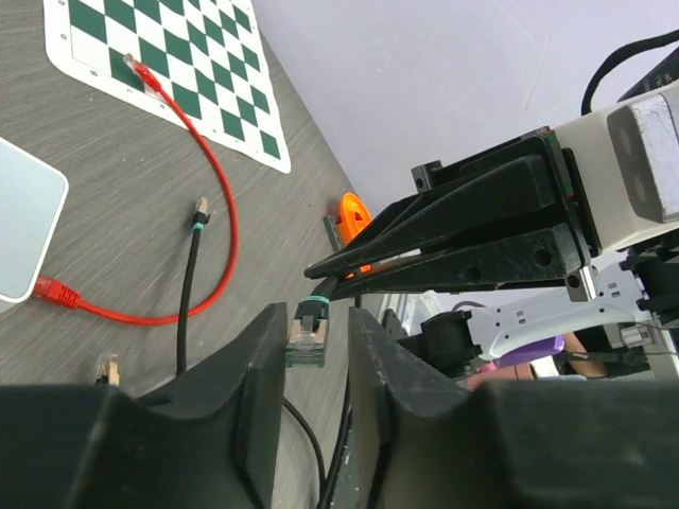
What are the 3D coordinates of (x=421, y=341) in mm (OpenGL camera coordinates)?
(115, -124, -652)

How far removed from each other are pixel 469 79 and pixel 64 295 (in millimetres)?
672

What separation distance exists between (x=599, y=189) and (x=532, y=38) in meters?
0.61

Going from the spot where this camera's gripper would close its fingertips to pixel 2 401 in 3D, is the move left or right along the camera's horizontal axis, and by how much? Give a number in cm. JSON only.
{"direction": "left", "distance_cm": 1.6}

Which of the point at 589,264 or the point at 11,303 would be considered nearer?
the point at 589,264

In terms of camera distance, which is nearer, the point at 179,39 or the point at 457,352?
the point at 179,39

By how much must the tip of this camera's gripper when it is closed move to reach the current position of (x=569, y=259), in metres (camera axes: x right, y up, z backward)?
(0.104, 0.017, -0.045)

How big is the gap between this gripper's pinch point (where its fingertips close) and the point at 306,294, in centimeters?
43.3

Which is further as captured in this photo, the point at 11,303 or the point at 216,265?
the point at 216,265

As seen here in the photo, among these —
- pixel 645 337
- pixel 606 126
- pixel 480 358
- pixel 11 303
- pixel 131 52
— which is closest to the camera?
pixel 606 126

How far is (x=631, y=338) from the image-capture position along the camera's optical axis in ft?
3.67

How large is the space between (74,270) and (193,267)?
103 millimetres

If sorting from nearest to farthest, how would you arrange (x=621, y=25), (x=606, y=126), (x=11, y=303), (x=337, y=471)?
(x=606, y=126), (x=11, y=303), (x=337, y=471), (x=621, y=25)

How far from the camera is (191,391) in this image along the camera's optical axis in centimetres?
7.4

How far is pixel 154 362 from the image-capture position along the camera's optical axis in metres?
0.35

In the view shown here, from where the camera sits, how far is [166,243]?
1.337 ft

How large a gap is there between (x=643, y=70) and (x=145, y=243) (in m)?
0.72

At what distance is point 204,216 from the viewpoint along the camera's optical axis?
1.466 feet

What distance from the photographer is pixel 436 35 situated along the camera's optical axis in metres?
0.72

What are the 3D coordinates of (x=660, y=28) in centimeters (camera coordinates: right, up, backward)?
(45.0, 31.8, -65.4)

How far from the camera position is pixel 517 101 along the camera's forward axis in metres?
0.75

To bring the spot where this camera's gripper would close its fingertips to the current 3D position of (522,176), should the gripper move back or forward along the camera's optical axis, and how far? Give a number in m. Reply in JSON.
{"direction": "forward", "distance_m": 0.045}

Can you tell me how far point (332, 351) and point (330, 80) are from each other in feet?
1.55

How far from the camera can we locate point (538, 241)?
197 millimetres

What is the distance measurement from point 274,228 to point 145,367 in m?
0.26

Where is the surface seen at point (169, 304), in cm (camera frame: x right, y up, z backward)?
(-14.6, -4.3, -38.6)

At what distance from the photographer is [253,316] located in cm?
47.6
